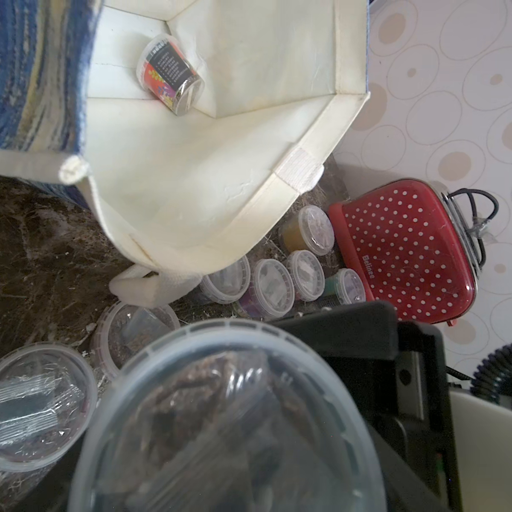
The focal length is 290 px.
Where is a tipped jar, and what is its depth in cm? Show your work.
Location: (171, 76)
Opposite edges: (146, 90), (188, 63)
Size in pixels = √((188 - 146)² + (90 - 63)²) = 50 px
True size ≈ 6.3 cm
Depth = focal length × true size / size in pixels = 290 × 6.3 / 50 = 36.5 cm
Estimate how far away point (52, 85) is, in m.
0.103
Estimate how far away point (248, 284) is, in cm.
33.1
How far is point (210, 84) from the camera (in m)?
0.406
